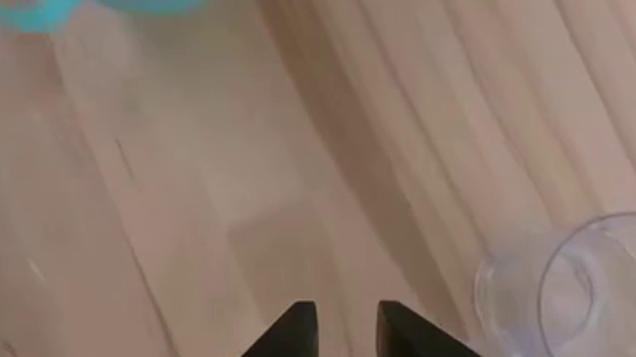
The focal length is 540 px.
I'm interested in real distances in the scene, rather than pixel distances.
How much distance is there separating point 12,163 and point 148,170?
0.237ft

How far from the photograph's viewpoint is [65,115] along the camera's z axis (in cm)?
28.4

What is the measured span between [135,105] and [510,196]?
201 millimetres

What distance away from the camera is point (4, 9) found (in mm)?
292

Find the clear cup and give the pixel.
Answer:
(631, 309)

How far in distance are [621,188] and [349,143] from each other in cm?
14.4

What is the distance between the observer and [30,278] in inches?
10.62

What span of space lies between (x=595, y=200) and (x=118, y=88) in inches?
10.08

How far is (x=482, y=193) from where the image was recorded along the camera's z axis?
0.926ft

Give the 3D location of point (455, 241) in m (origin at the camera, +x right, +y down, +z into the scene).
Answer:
(0.071, 0.033, 0.278)

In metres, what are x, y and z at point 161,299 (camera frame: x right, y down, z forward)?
(-0.080, 0.062, 0.270)

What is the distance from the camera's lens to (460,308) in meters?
0.27

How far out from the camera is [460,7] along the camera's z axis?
0.30 meters

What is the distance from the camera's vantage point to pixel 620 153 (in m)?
0.29

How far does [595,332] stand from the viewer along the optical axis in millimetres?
272
